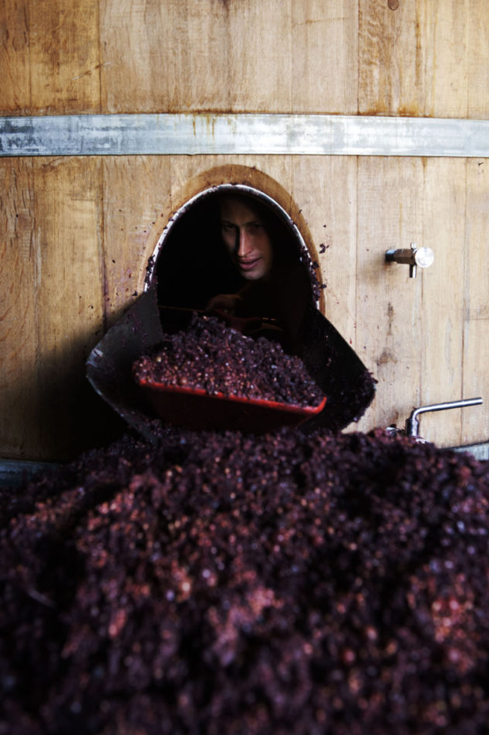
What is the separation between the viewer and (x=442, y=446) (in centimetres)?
229

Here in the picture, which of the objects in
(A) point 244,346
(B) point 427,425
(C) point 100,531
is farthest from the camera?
(B) point 427,425

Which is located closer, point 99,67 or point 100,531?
point 100,531

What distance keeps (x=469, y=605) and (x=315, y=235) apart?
1386mm

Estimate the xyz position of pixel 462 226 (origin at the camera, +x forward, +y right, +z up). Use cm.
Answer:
(222, 77, 50)

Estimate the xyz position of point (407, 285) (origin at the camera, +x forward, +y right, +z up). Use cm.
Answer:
(219, 57, 28)

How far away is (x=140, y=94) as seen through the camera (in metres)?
2.03

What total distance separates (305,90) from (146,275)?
0.80 metres

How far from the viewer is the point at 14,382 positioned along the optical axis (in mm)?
2184

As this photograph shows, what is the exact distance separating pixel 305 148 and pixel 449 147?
0.51m

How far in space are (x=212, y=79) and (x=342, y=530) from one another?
4.96ft

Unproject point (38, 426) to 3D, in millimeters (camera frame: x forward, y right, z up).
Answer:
(2213, -723, -206)

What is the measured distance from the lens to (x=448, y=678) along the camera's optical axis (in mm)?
916

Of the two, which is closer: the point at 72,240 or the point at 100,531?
the point at 100,531

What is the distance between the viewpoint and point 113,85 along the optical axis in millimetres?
2030

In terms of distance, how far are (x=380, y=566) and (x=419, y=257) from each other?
121 cm

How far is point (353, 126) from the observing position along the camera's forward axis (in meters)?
2.08

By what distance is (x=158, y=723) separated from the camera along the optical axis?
0.84 meters

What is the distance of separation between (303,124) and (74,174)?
30.0 inches

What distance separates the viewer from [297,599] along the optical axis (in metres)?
1.05

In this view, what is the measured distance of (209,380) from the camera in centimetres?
177

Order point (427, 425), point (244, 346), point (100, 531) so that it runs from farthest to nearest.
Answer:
point (427, 425) → point (244, 346) → point (100, 531)
